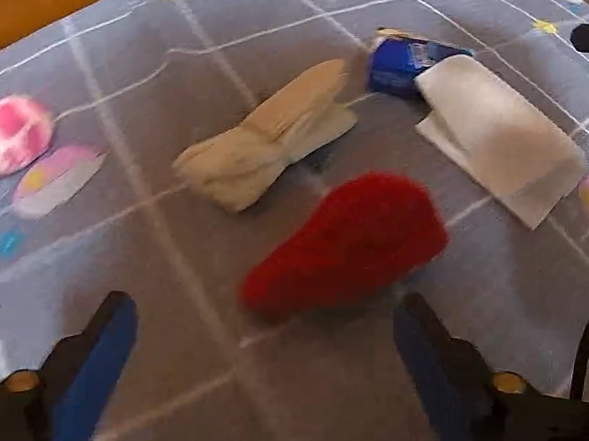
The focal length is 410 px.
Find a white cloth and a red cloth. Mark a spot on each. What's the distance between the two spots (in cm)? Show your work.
White cloth: at (478, 124), depth ≈ 21.6 cm
Red cloth: at (377, 227), depth ≈ 16.1 cm
Gap in the image plane ≈ 9.5 cm
Depth gap = 21.6 - 16.1 = 5.5 cm
Distance = sqrt(gap in the image plane^2 + depth gap^2) = sqrt(9.5^2 + 5.5^2) = 11.0 cm
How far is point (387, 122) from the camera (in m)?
0.251
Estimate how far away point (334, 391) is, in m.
0.153
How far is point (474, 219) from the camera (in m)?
0.202
